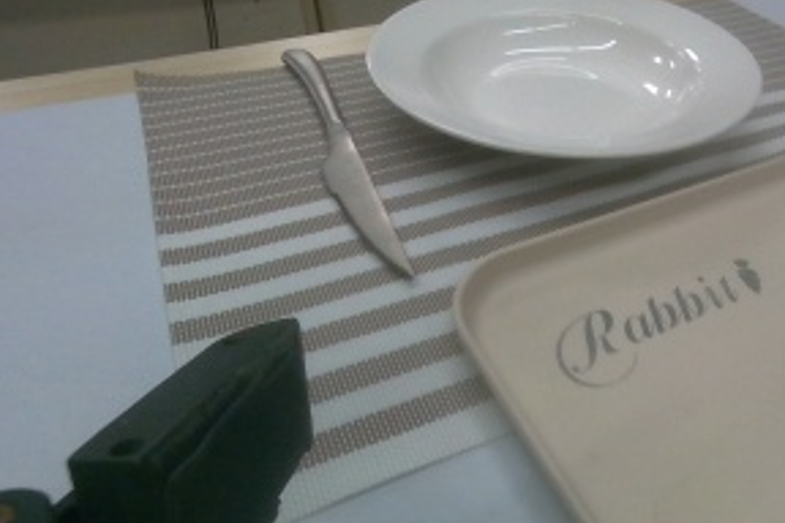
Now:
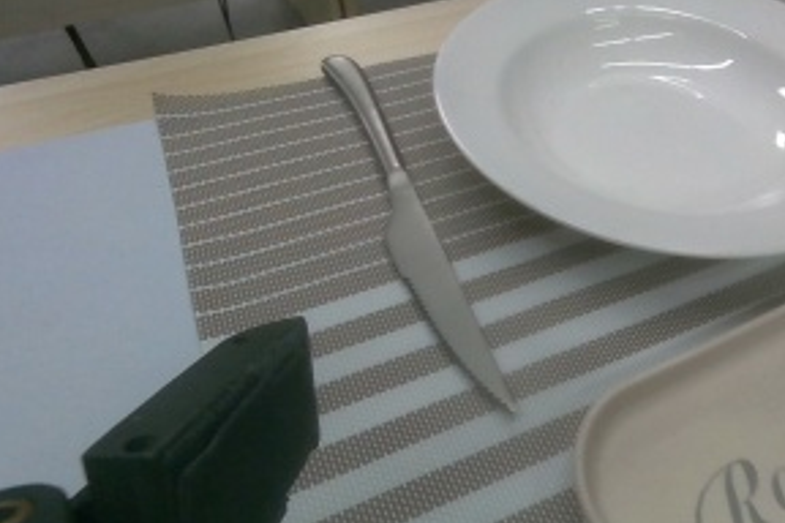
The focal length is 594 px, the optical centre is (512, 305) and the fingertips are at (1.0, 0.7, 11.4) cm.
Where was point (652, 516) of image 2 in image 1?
[521, 346]
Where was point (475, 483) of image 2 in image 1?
[376, 327]
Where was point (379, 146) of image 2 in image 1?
[323, 108]
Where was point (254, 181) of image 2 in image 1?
[216, 134]
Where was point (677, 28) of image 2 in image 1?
[571, 19]
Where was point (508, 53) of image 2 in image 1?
[432, 37]
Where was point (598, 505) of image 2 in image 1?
[475, 338]
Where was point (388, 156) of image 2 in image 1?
[330, 115]
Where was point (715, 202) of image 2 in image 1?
[598, 139]
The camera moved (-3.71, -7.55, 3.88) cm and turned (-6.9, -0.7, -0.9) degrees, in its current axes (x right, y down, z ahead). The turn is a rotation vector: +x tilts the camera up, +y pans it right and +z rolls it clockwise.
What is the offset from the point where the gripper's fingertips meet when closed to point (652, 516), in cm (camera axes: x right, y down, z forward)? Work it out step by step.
Match in image 1: (521, 346)
Lens distortion: small
Corrected for the turn = (521, 346) rotated by (6.9, 0.7, 0.9) degrees = (528, 275)
Shift in y = 275 - 516 = -241 px
Pixels from centre = 275 - 305 = -30 px
Depth = (focal length · move down - pixels from centre · move ahead) / shift = (594 · (-7.55) - (-30) · 3.88) / (-241) = (-4484.7 - (-116.4)) / (-241) = -4368.3 / (-241) = 18.1 cm
Right of the camera = (x - centre x) · depth / focal length = (652 - 512) · 18.1 / 594 = 4.3 cm
Down from the camera = (y - centre y) · depth / focal length = (516 - 305) · 18.1 / 594 = 6.4 cm
From the fingertips = (right, down, depth) - fingertips = (4.3, 6.4, 18.1) - (1.0, 0.7, 11.4) = (3.3, 5.7, 6.7) cm
Between the fingers? no
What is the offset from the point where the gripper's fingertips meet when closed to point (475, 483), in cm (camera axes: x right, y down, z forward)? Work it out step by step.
Match in image 1: (376, 327)
Lens distortion: small
Corrected for the turn = (376, 327) rotated by (6.9, 0.7, 0.9) degrees = (383, 253)
Shift in y = 253 - 483 = -230 px
Pixels from centre = 253 - 305 = -52 px
Depth = (focal length · move down - pixels from centre · move ahead) / shift = (594 · (-7.55) - (-52) · 3.88) / (-230) = (-4484.7 - (-201.76)) / (-230) = -4282.94 / (-230) = 18.6 cm
Right of the camera = (x - centre x) · depth / focal length = (475 - 512) · 18.6 / 594 = -1.2 cm
Down from the camera = (y - centre y) · depth / focal length = (483 - 305) · 18.6 / 594 = 5.6 cm
From the fingertips = (right, down, depth) - fingertips = (-1.2, 5.6, 18.6) - (1.0, 0.7, 11.4) = (-2.2, 4.9, 7.2) cm
Between the fingers? no
